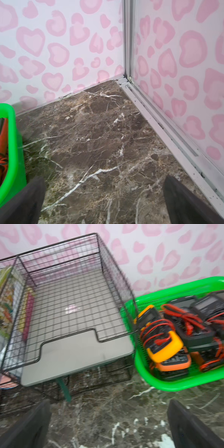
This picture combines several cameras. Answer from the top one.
### Work out how far the gripper fingertips are from the basket seen at [11, 124].
28.5 cm

